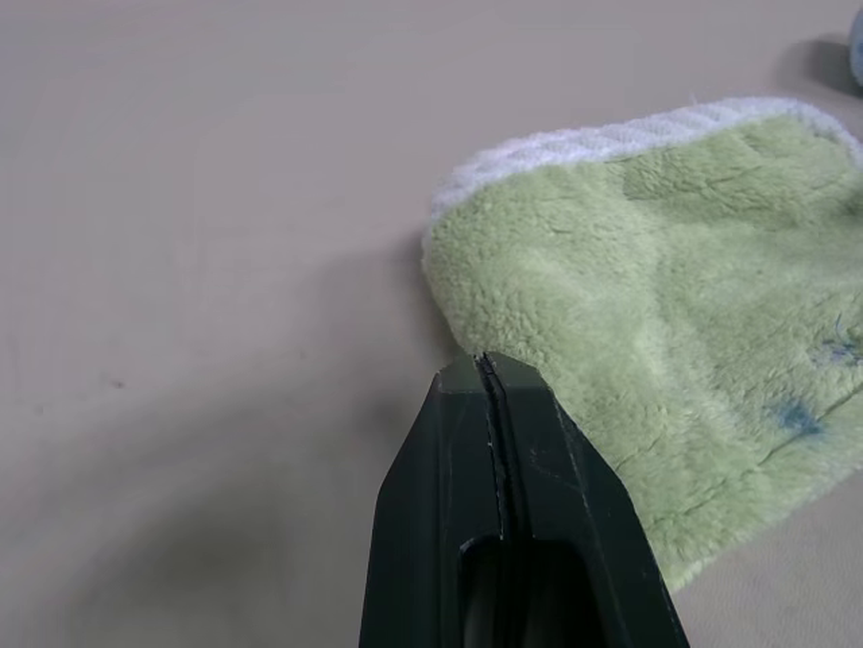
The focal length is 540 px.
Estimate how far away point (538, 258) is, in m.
0.119
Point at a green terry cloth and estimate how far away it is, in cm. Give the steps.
Location: (666, 262)
Edges: (584, 129), (822, 493)
Span in pixels = sqrt((822 - 584)**2 + (493 - 129)**2) = 435 px
Actual span ~ 10.7 cm
Distance from the camera = focal length * actual span / span in pixels = 540 * 10.7 / 435 = 13.3 cm
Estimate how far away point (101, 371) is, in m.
0.144
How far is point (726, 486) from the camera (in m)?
0.097
